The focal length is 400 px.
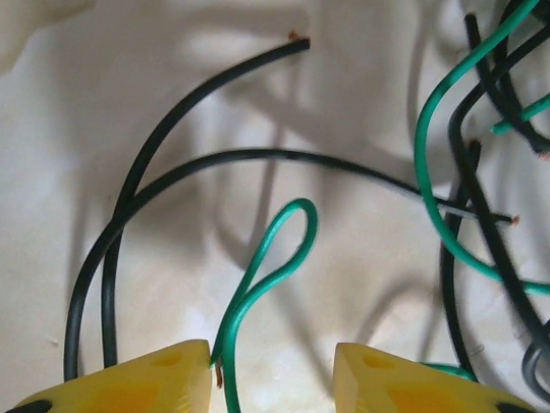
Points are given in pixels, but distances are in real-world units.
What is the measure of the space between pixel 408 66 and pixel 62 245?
4.15 inches

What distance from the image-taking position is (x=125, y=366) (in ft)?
0.250

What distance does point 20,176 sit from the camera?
99 millimetres

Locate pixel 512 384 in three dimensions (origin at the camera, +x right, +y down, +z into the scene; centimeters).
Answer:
(7.1, 5.3, 11.8)

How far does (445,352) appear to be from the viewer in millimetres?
115

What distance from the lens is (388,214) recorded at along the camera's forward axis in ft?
0.371

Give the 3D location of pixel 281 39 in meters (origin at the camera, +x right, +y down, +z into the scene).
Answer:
(0.002, -0.045, 0.109)

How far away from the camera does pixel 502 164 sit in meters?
0.118

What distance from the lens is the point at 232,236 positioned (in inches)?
4.20

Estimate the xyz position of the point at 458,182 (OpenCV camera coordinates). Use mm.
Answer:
(53, -7, 116)

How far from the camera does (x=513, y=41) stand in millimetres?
119

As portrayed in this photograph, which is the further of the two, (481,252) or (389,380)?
(481,252)

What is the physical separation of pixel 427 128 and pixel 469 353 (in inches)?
2.60

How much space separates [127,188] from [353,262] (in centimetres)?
6.3

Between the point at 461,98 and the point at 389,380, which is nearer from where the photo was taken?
the point at 389,380

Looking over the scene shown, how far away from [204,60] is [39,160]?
1.94 inches

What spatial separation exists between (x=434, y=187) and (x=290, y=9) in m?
0.063

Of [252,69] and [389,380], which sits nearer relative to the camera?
[389,380]

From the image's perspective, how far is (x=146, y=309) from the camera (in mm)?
103

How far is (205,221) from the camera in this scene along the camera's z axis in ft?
0.347
